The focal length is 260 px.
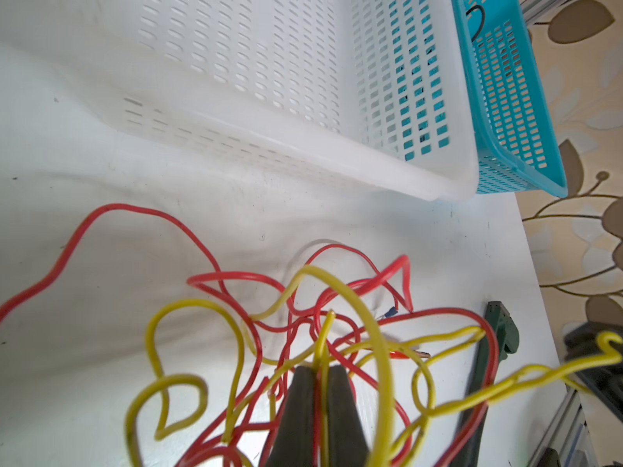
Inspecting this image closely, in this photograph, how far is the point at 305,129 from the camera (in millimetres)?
104

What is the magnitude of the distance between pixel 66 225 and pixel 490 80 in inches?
22.73

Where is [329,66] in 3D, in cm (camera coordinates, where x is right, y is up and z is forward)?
(2.0, 16.3, 27.2)

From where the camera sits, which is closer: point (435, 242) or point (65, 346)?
point (65, 346)

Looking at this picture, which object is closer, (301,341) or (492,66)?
(301,341)

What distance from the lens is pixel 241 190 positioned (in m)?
0.195

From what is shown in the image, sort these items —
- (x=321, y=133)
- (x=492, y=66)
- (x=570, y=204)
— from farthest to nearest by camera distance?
1. (x=570, y=204)
2. (x=492, y=66)
3. (x=321, y=133)

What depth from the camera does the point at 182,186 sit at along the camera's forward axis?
17.3 cm

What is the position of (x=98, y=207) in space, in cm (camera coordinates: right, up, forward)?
(-11.7, 1.3, 14.7)

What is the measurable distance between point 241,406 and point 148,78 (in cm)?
16.0

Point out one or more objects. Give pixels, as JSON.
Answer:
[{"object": "yellow strand", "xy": [324, 335]}]

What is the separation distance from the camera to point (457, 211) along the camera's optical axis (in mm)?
377

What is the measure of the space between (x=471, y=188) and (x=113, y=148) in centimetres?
22.7

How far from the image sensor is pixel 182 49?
0.612ft

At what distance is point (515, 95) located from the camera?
405 millimetres

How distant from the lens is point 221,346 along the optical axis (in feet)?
0.547

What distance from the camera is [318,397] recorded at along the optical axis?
0.083 meters

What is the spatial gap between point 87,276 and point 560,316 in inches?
30.32
